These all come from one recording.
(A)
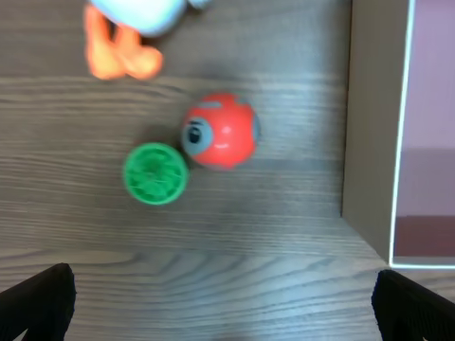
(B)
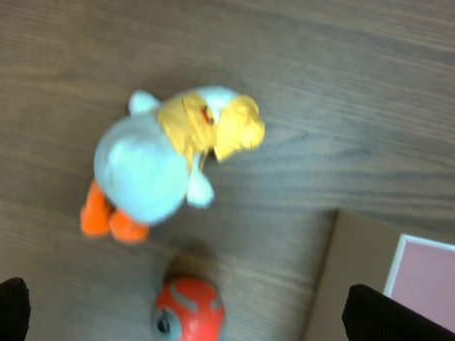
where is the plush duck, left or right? Left
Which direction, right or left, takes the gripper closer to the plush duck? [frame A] Left
